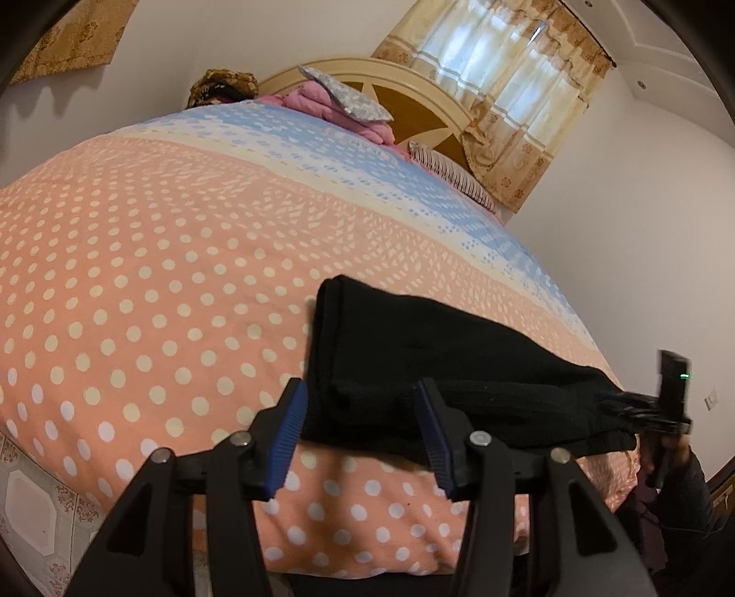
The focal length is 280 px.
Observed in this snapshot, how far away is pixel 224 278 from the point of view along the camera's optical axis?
0.184 m

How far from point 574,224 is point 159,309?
2.540 m

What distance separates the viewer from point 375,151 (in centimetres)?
96.1

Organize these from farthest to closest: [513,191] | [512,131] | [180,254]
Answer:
[513,191] → [512,131] → [180,254]

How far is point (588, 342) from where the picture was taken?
74.0cm

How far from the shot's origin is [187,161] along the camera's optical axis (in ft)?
0.899

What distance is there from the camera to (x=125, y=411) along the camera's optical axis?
9.6 cm

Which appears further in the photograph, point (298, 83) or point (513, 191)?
point (513, 191)

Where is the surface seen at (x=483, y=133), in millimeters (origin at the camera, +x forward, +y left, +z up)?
(1525, -860, 1259)

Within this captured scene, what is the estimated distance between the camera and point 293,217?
0.292 m

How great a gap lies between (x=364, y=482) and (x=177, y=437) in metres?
0.102

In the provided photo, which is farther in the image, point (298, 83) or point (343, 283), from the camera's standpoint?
point (298, 83)

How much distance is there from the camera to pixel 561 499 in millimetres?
46

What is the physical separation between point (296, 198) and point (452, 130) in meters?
1.741

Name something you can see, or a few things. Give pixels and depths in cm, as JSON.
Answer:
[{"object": "polka-dot bed", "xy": [138, 276], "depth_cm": 14.2}, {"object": "pink blanket", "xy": [328, 104], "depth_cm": 103.9}, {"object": "cream headboard", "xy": [414, 92], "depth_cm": 135.0}]

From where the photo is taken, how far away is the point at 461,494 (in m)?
0.063

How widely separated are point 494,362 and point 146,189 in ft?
1.216

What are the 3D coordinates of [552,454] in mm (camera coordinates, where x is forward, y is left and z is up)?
(63, -58, -42)
